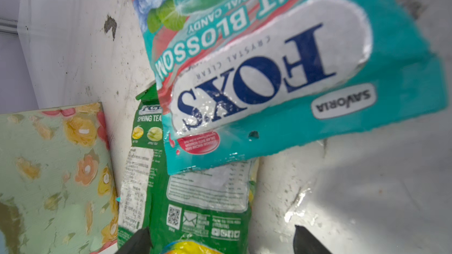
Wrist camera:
For a person facing the camera, which one is on their right, the teal packet at pixel [288, 61] or the green packet at pixel [192, 207]?
The green packet.
If image x increased to the left instead, would the x of the green packet at pixel [192, 207] minus the x of the teal packet at pixel [288, 61] be positive or negative?
Positive.
Scanning the photo from top to bottom, do you reach the teal packet at pixel [288, 61] after the green packet at pixel [192, 207]?
No.
If the green packet at pixel [192, 207] and the teal packet at pixel [288, 61] were slid sideways until both sat on one line of sight from the camera, which would be hidden behind the other, the green packet at pixel [192, 207] or the teal packet at pixel [288, 61]?
The green packet.
For an observer way out past the green packet at pixel [192, 207] and the teal packet at pixel [288, 61], facing the camera, which would be the background object, the teal packet at pixel [288, 61] or the green packet at pixel [192, 207]?
The teal packet.
